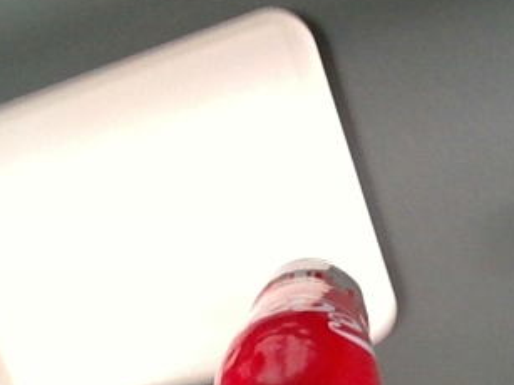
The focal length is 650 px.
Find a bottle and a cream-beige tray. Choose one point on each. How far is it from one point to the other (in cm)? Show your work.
Bottle: pixel (295, 367), depth ≈ 16.4 cm
Cream-beige tray: pixel (124, 200), depth ≈ 52.4 cm
Difference across the image ≈ 15.9 cm
Depth difference = 52.4 − 16.4 = 36.0 cm
Straight-line distance = √(difference across the image² + depth difference²) = √(15.9² + 36.0²) = 39.4 cm
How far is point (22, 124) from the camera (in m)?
0.528
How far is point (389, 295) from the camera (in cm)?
49.8
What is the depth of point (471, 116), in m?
0.465
